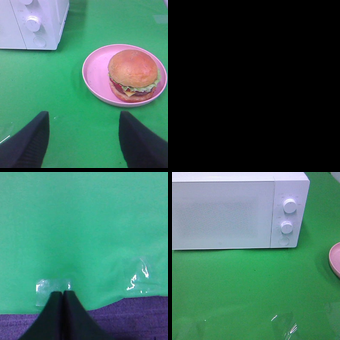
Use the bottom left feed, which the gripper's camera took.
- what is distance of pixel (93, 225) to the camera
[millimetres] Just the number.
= 260
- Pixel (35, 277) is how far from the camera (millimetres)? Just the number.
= 243
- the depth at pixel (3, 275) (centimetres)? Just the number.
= 24.0
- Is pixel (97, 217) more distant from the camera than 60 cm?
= Nope.
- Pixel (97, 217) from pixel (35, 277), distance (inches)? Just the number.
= 3.4
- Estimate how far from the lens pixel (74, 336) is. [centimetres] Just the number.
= 7.9
